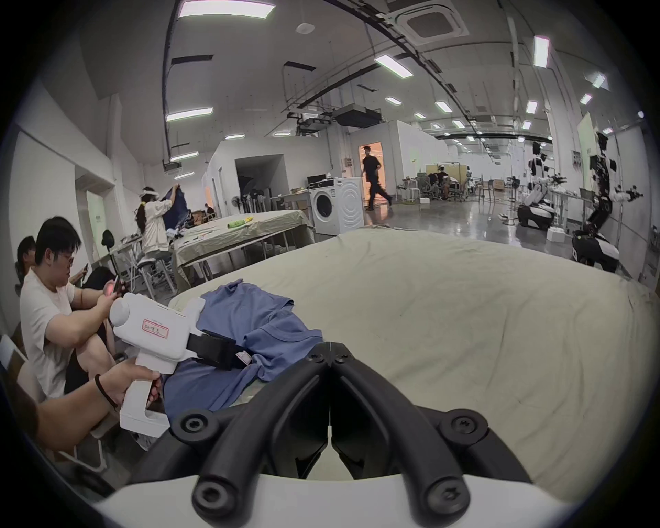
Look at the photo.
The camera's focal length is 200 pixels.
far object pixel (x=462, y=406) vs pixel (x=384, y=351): pixel (x=384, y=351)
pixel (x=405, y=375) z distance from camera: 24.1 cm
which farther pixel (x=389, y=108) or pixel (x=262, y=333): pixel (x=389, y=108)
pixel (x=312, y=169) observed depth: 722.6 cm
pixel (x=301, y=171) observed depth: 697.2 cm
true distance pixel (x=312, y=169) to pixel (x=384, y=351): 801.4 cm
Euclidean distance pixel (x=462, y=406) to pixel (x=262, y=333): 34.0 cm
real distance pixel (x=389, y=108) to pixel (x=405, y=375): 896.6 cm
